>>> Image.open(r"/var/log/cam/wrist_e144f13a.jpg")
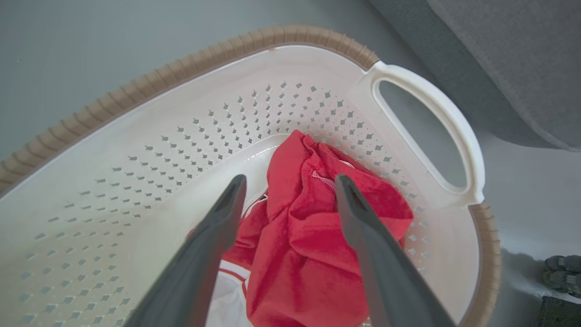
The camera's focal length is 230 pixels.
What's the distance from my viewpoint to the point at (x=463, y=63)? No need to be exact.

235 mm.

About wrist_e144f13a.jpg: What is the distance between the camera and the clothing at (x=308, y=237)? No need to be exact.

184 mm.

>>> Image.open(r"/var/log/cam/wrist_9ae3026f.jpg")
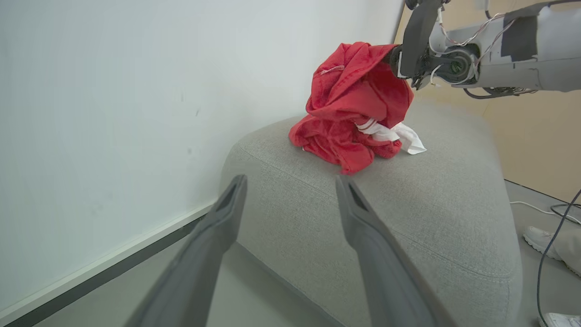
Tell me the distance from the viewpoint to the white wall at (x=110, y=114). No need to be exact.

380 mm.

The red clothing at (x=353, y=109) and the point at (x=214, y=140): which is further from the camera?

The point at (x=214, y=140).

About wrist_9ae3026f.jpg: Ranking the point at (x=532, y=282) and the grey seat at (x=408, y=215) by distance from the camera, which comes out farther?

The point at (x=532, y=282).

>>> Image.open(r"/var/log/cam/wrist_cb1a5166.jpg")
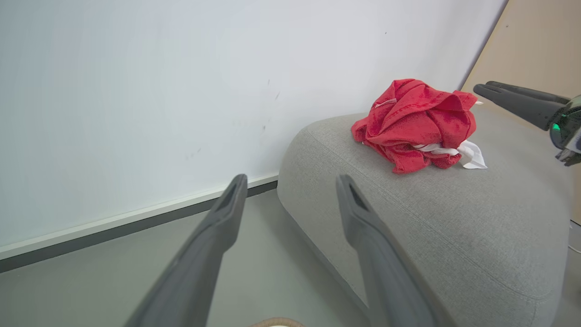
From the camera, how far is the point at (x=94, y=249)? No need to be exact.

495 mm.

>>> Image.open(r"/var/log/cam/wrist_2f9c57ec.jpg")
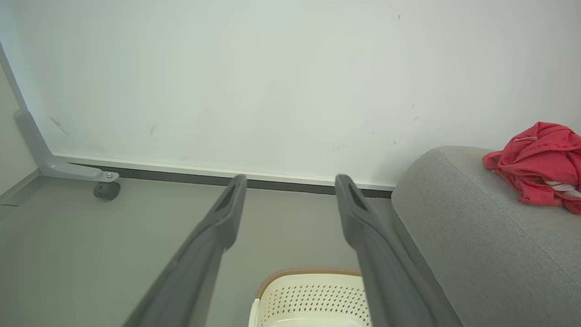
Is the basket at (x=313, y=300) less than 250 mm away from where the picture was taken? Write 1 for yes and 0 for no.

0

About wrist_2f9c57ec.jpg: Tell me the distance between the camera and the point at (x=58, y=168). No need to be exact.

575 mm.

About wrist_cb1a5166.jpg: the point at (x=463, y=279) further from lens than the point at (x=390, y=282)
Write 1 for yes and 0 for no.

1

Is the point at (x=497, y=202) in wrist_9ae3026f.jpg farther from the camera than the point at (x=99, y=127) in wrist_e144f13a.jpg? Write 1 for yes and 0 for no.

1

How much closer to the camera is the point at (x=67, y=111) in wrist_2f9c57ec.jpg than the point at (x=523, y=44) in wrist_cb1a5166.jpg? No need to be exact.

341 mm.

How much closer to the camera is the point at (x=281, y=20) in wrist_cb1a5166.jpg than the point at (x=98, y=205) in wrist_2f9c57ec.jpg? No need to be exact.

100 mm.

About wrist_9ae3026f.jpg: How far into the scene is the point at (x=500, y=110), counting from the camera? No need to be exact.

1231 mm.

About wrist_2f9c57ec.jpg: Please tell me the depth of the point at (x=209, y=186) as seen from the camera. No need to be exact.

756 mm.

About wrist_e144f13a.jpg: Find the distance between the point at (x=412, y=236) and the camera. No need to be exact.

190 mm.

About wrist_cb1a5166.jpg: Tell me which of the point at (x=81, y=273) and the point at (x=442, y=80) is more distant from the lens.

The point at (x=442, y=80).

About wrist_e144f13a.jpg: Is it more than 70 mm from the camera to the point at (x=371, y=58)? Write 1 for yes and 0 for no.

1

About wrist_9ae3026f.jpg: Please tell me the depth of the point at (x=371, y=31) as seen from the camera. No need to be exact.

1087 mm.

